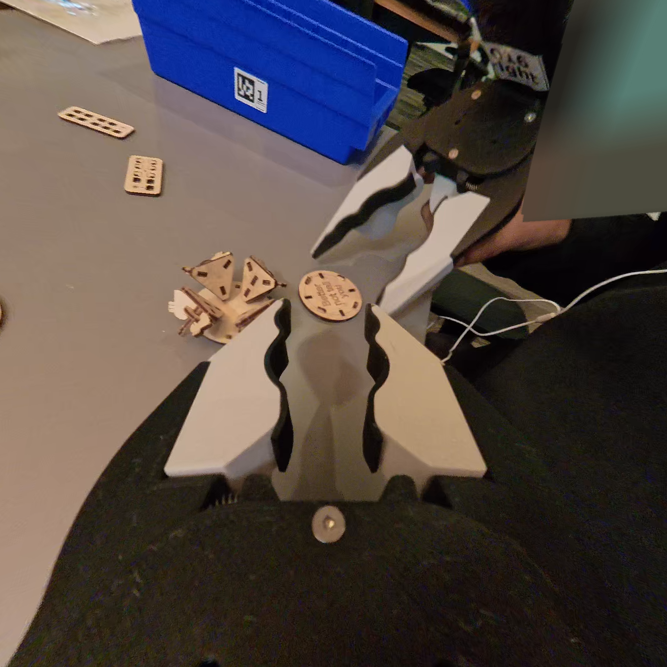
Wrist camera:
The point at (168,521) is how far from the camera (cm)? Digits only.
5.4
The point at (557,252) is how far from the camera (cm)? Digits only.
24.3
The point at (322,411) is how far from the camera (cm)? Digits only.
17.7
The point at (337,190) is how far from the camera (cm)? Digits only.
32.4
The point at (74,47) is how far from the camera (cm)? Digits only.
32.7
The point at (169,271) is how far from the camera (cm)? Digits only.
20.1
